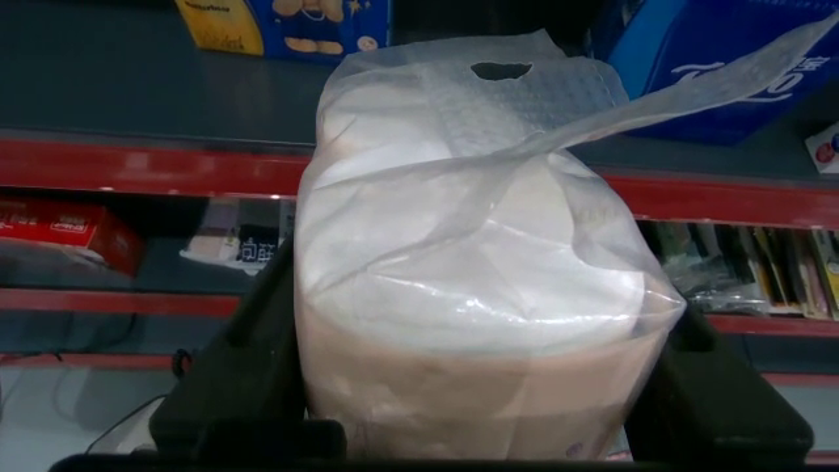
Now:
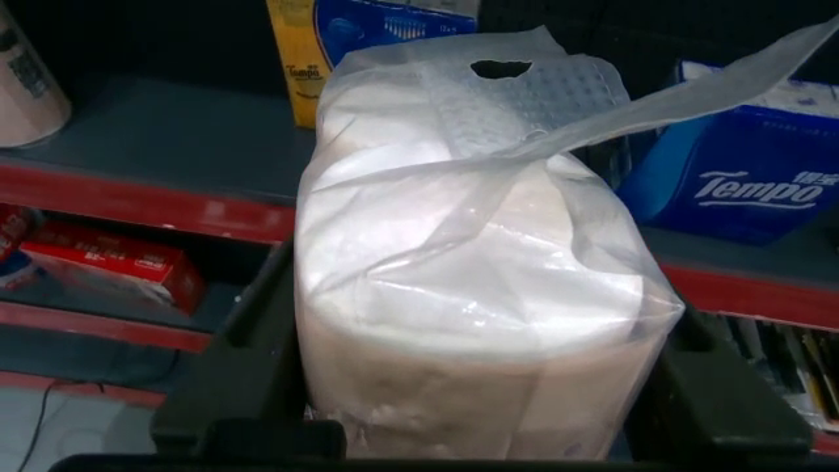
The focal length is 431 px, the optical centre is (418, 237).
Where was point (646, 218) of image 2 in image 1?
hidden
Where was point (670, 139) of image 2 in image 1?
[639, 28]
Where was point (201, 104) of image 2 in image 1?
[69, 27]
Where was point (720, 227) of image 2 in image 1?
[689, 129]
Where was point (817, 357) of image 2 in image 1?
[766, 247]
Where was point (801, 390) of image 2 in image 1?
[751, 279]
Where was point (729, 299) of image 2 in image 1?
[696, 206]
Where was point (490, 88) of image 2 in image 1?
moved
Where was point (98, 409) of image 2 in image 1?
[61, 378]
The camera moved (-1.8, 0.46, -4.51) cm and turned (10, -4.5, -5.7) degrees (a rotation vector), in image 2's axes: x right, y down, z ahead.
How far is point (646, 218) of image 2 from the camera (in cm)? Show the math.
Same point in image 1: hidden, so can't triangulate
Estimated depth ≈ 39.1 cm
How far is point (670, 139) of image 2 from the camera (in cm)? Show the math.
Same point in image 1: (639, 28)
Lens distortion: small
Corrected for the turn = (639, 28) rotated by (-10, 4.5, 5.7) degrees = (684, 131)
Shift in x = 684 - 670 = 14 px
Pixels from centre = 684 - 418 = 266 px
Depth = (focal length × move right - pixels from centre × move ahead) / shift = (431 × (-1.8) - 266 × (-4.51)) / 14 = (-775.8 - (-1199.66)) / 14 = 423.86 / 14 = 30.3 cm
